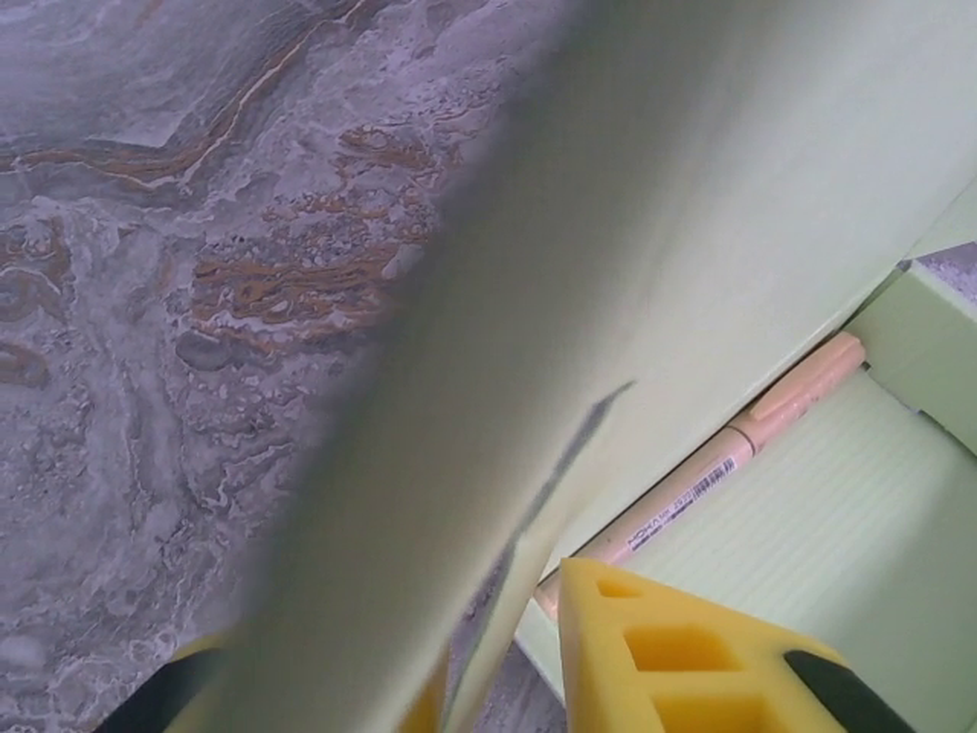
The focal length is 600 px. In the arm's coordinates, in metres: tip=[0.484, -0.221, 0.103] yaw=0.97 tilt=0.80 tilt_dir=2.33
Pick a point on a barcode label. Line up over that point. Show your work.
Barcode label: at (727, 466)
Where the gripper would land: (443, 584)
Gap right in the image ≈ 0.083 m
Gap up in the image ≈ 0.033 m
Image right, in the arm's axes = (cos(yaw), sin(yaw)) = (cos(0.97), sin(0.97)) = (0.565, 0.825)
Image up, in the arm's axes = (-sin(yaw), cos(yaw)) = (-0.825, 0.565)
Move = gap right · image right + gap up · image up = 0.083 · (0.565, 0.825) + 0.033 · (-0.825, 0.565) = (0.020, 0.087) m
Target = tip + move = (0.484, -0.221) + (0.020, 0.087) = (0.504, -0.134) m
Length of the move = √(0.020² + 0.087²) = 0.089 m
Lined up to begin with (within 0.02 m)? 0.089 ≥ 0.02, so no
